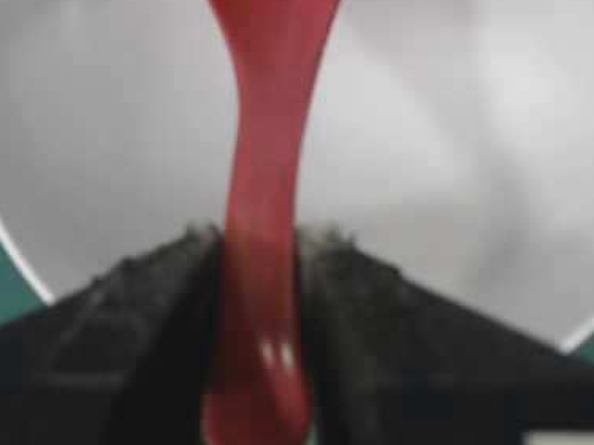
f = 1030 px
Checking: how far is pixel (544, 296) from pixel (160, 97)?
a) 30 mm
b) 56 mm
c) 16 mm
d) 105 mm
d)
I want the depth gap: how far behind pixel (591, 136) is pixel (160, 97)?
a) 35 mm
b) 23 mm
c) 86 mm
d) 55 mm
a)
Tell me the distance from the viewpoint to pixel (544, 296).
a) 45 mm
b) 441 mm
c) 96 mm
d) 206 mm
d)
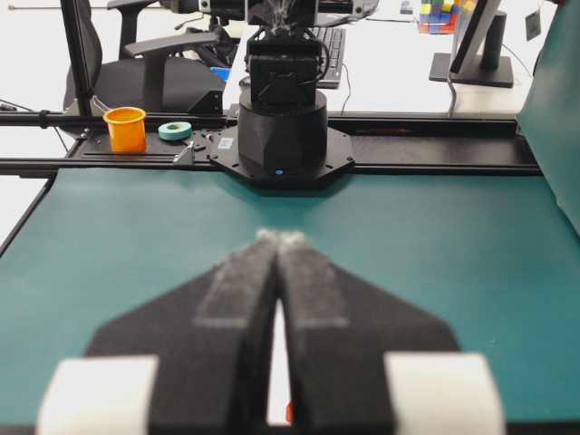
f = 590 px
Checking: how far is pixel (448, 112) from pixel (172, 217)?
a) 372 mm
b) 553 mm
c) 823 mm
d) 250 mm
b)
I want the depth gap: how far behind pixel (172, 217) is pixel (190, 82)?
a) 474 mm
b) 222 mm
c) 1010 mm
c)
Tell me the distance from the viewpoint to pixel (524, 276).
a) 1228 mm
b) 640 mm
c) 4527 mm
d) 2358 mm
b)
